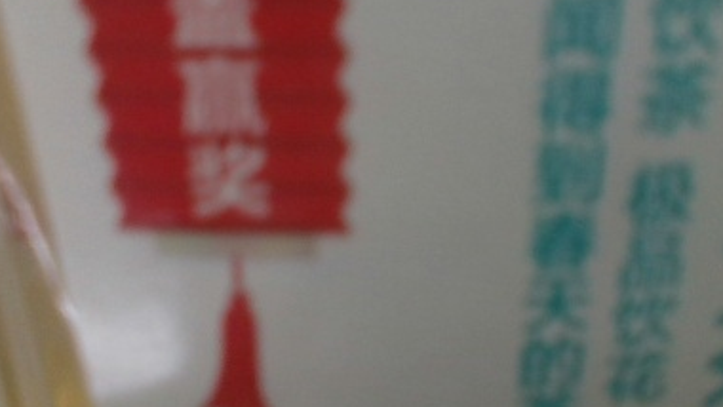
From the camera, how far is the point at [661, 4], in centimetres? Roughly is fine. 5 cm
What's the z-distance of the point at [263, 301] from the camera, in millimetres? 63 mm
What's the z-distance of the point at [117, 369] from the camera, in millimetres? 63 mm
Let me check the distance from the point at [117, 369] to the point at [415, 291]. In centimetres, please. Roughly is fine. 2 cm
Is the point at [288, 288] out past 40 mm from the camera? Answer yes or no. Yes
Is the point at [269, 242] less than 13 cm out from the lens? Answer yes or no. Yes
